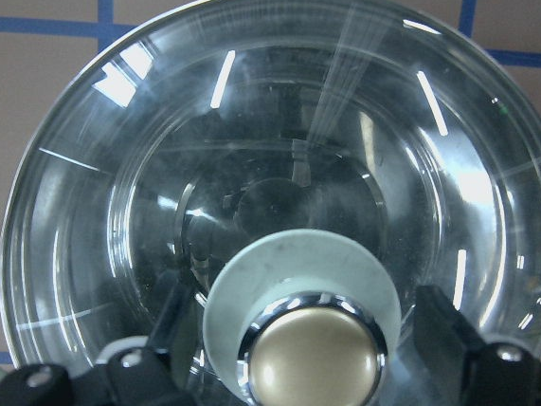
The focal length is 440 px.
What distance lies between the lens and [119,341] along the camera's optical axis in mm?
117

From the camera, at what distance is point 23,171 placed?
0.173m

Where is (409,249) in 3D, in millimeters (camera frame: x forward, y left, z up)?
(227, -71, -24)

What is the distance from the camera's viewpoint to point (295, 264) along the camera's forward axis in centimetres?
14.4

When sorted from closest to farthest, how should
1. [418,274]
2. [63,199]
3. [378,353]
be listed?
[378,353] → [63,199] → [418,274]

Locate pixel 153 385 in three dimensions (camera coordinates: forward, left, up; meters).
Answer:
(0.094, 0.025, -0.039)

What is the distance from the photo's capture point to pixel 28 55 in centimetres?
29.5

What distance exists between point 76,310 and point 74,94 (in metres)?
0.097

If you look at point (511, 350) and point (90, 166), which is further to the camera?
point (90, 166)

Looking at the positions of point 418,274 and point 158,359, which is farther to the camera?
point 418,274

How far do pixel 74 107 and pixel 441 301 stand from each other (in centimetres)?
15.0

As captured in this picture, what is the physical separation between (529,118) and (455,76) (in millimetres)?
39

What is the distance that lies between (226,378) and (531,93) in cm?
29.0

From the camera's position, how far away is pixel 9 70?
0.974 ft

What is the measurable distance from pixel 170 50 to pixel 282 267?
83mm

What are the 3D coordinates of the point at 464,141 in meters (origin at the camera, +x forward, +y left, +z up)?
(0.154, -0.068, 0.021)

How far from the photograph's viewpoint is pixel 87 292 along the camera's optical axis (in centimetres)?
20.8

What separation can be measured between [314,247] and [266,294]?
22mm

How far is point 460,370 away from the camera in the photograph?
0.114 meters

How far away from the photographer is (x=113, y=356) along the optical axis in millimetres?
105

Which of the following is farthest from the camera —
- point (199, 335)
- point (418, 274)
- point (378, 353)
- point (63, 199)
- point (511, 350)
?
point (418, 274)

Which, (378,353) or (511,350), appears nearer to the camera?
(511,350)

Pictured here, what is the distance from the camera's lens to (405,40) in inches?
5.78
